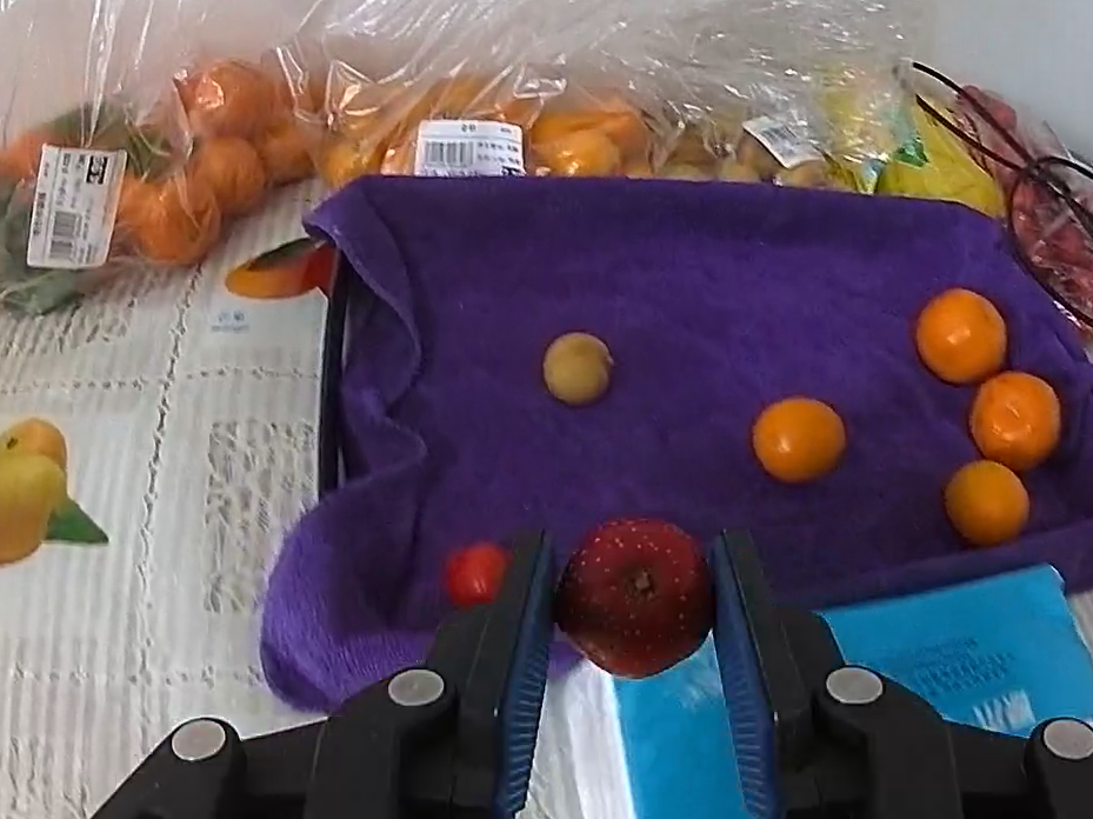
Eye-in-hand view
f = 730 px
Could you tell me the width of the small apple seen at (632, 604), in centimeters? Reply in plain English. Around 2.4 centimeters across.
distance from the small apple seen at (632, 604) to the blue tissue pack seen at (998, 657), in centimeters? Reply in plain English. It's about 13.4 centimeters.
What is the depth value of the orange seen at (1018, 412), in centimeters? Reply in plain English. Approximately 28.0 centimeters.
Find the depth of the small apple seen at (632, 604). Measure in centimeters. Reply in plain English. It's about 10.5 centimeters away.
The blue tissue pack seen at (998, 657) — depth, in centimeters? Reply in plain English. Approximately 17.5 centimeters.
